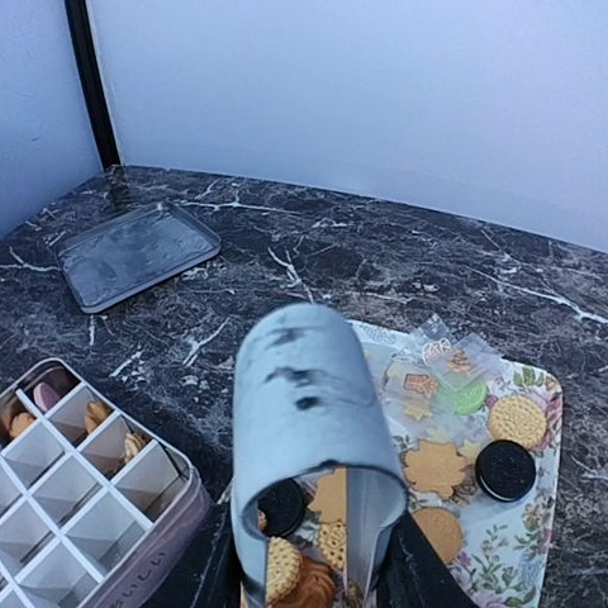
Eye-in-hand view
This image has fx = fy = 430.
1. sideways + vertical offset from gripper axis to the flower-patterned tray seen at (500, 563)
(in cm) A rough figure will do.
Right by 12 cm / down by 16 cm
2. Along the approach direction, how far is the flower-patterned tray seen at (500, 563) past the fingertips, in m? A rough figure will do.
~0.07 m
